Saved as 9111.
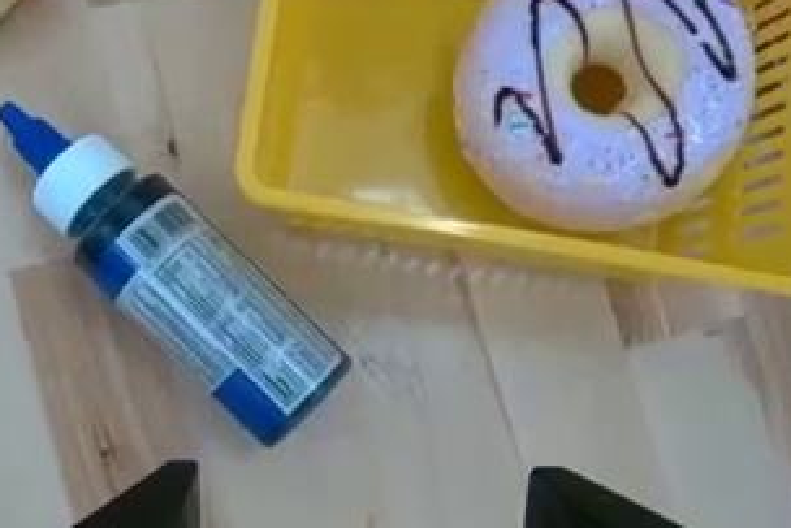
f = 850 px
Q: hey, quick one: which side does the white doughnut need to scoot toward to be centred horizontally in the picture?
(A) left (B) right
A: (A) left
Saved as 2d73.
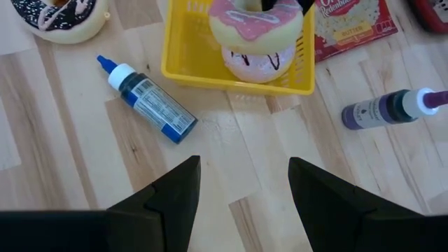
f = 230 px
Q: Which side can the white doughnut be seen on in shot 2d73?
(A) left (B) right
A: (A) left
